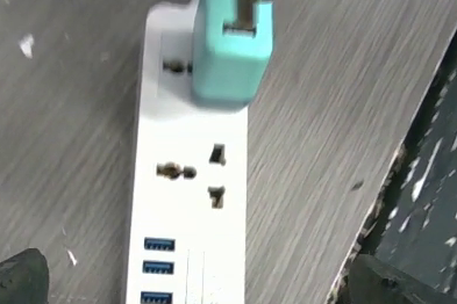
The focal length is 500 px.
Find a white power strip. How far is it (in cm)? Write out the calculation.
Position in the image: (186, 246)
Opposite edges: (134, 176), (246, 179)
Span in the image = √((246 − 134)² + (179 − 176)²) = 112 px
Actual span ≈ 4.8 cm
Distance from the camera = focal length × actual span / span in the image = 500 × 4.8 / 112 = 21.4 cm
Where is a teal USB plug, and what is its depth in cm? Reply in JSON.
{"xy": [231, 51], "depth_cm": 18.0}
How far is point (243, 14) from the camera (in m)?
0.18
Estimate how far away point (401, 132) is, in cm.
28.0
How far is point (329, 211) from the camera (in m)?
0.26
